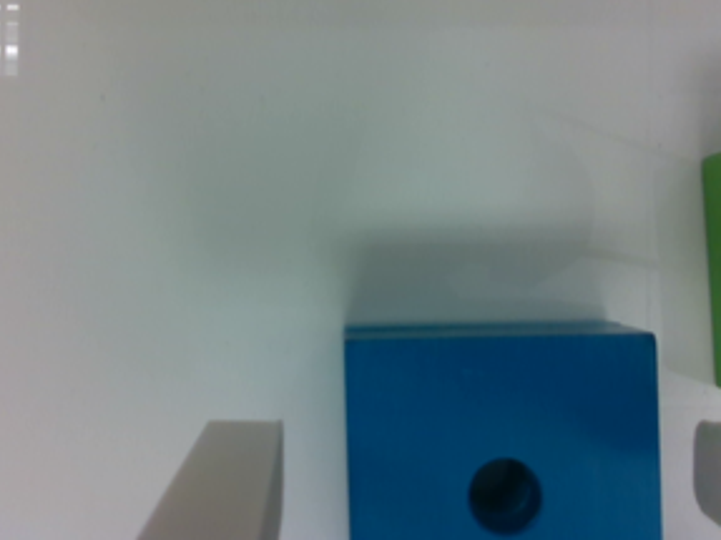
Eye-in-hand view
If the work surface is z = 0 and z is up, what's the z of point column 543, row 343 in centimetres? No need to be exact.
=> 3
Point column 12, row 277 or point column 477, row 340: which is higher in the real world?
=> point column 477, row 340
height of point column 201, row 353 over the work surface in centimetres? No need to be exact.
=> 0
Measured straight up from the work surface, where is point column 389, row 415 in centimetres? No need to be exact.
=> 3
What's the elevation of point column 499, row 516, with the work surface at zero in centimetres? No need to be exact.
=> 2
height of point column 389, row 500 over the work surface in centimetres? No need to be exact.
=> 3
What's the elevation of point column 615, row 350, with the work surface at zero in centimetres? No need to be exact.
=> 3
